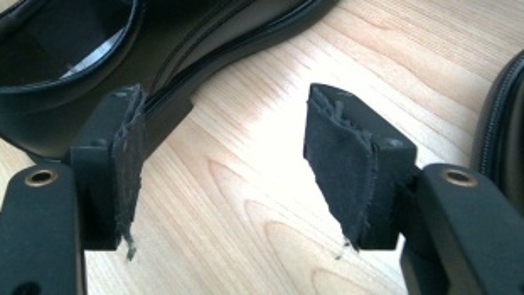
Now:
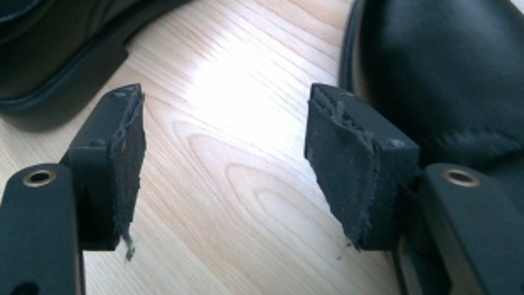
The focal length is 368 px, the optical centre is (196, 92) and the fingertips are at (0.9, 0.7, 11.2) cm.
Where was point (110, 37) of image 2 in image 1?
[177, 90]
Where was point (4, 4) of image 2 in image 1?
[63, 47]
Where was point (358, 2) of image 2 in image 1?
[514, 75]
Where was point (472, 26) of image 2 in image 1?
out of view
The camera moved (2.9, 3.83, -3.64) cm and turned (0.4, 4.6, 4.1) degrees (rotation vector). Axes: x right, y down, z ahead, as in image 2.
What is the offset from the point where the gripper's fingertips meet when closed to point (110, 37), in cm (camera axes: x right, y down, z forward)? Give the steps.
In image 1: (177, 90)
Lens distortion: small
Corrected for the turn = (177, 90) rotated by (-0.4, -4.6, -4.1) degrees = (147, 95)
Shift in y = 95 − 37 = 58 px
Pixels from centre = 95 − 92 = 3 px
Depth = (focal length × move down − pixels from centre × move ahead) ÷ shift = (368 × 3.83 − 3 × (-3.64)) ÷ 58 = (1409.44 − (-10.92)) ÷ 58 = 1420.36 ÷ 58 = 24.5 cm
Right of the camera = (x − centre x) × depth ÷ focal length = (110 − 196) × 24.5 ÷ 368 = -5.7 cm
Down from the camera = (y − centre y) × depth ÷ focal length = (37 − 92) × 24.5 ÷ 368 = -3.7 cm
From the fingertips = (right, down, depth) − fingertips = (-5.7, -3.7, 24.5) − (0.9, 0.7, 11.2) = (-6.6, -4.4, 13.3) cm
Would the fingertips close on that exact spot? no
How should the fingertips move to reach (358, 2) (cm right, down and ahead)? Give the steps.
In image 1: (514, 75)
Lens distortion: small
Corrected for the turn = (514, 75) rotated by (-0.4, -4.6, -4.1) degrees = (464, 58)
Shift in x = 464 − 358 = 106 px
Pixels from centre = 464 − 196 = 268 px
Depth = (focal length × move right − pixels from centre × move ahead) ÷ shift = (368 × 2.9 − 268 × (-3.64)) ÷ 106 = (1067.2 − (-975.52)) ÷ 106 = 2042.72 ÷ 106 = 19.3 cm
Right of the camera = (x − centre x) × depth ÷ focal length = (358 − 196) × 19.3 ÷ 368 = 8.5 cm
Down from the camera = (y − centre y) × depth ÷ focal length = (2 − 92) × 19.3 ÷ 368 = -4.7 cm
From the fingertips = (right, down, depth) − fingertips = (8.5, -4.7, 19.3) − (0.9, 0.7, 11.2) = (7.6, -5.4, 8.1) cm
Would the fingertips close on that exact spot? no
